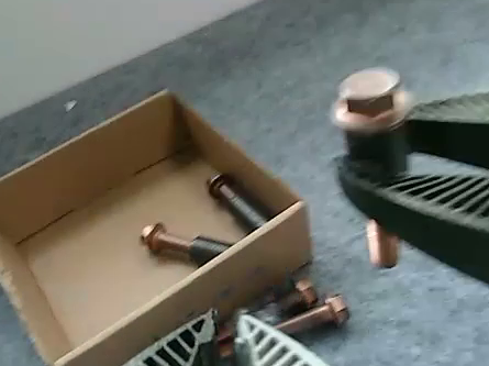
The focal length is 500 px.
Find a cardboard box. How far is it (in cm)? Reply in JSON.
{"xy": [59, 222], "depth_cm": 35.7}
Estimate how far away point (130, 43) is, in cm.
47.0
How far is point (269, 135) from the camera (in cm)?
37.7
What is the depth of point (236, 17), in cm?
49.3
